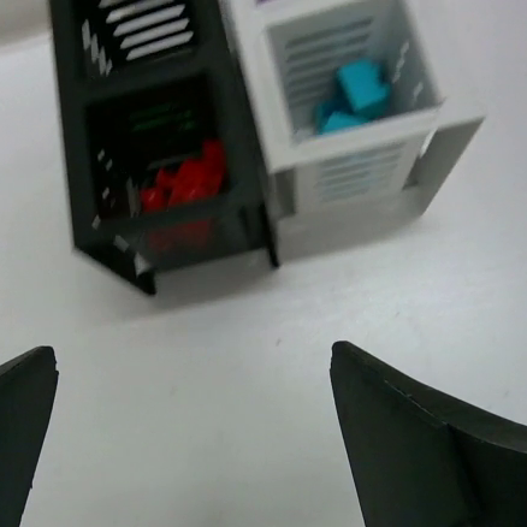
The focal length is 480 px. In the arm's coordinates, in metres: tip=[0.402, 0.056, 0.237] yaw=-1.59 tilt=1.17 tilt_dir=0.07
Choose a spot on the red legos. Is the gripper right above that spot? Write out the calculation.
Red legos: at (184, 181)
Where the gripper would land: (263, 396)
Gap right in the image ≈ -0.039 m
Gap up in the image ≈ 0.140 m
Image right, in the arm's axes = (cos(yaw), sin(yaw)) = (cos(-1.59), sin(-1.59)) = (-0.019, -1.000)
Image up, in the arm's axes = (-sin(yaw), cos(yaw)) = (1.000, -0.019)
Move = gap right × image right + gap up × image up = -0.039 × (-0.019, -1.000) + 0.140 × (1.000, -0.019) = (0.141, 0.036) m
Goal = tip + move = (0.402, 0.056) + (0.141, 0.036) = (0.543, 0.092) m
Length of the move = √(0.141² + 0.036²) = 0.146 m
Lined up (within 0.02 m)? 0.146 ≥ 0.02, so no
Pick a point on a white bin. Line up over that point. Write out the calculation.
White bin: at (356, 181)
Where the gripper would land: (263, 396)
Gap right in the image ≈ 0.071 m
Gap up in the image ≈ 0.119 m
Image right, in the arm's axes = (cos(yaw), sin(yaw)) = (cos(-1.59), sin(-1.59)) = (-0.019, -1.000)
Image up, in the arm's axes = (-sin(yaw), cos(yaw)) = (1.000, -0.019)
Move = gap right × image right + gap up × image up = 0.071 × (-0.019, -1.000) + 0.119 × (1.000, -0.019) = (0.118, -0.073) m
Goal = tip + move = (0.402, 0.056) + (0.118, -0.073) = (0.520, -0.017) m
Length of the move = √(0.118² + (-0.073)²) = 0.139 m
Lined up already (within 0.02 m)? 0.139 ≥ 0.02, so no
